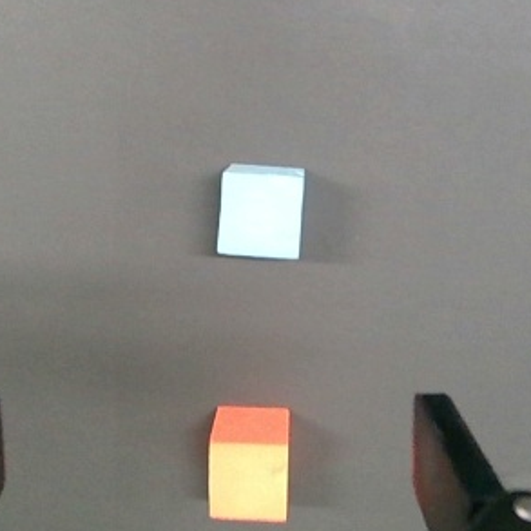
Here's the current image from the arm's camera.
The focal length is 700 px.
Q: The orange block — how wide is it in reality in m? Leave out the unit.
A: 0.059
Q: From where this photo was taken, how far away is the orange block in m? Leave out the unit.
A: 0.547
